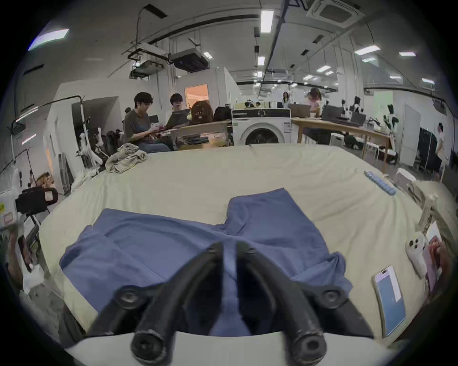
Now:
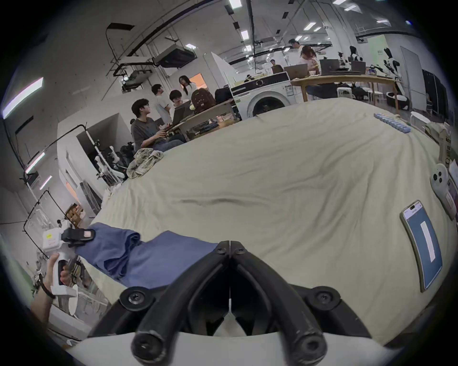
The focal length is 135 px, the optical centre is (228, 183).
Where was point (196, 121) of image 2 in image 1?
[189, 131]
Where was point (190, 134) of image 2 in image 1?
[179, 142]
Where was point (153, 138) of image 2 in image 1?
[142, 134]
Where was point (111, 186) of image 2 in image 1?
[86, 169]
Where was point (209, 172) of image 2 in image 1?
[192, 198]
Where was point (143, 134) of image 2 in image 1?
[134, 127]
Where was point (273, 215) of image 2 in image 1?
hidden
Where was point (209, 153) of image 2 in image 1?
[194, 174]
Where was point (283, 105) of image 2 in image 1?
[277, 140]
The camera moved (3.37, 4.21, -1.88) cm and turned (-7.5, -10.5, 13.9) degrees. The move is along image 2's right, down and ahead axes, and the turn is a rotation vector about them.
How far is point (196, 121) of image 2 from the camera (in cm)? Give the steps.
In image 1: (189, 131)
Lens distortion: too large to triangulate
Depth by eye ≈ 148.5 cm
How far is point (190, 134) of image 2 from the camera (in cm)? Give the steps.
In image 1: (179, 142)
Lens distortion: small
Corrected for the turn = (179, 142) rotated by (7.5, 10.5, -13.9) degrees = (194, 135)
Shift in x = 194 − 190 = 4 px, too small to triangulate
Depth by eye ≈ 197.4 cm
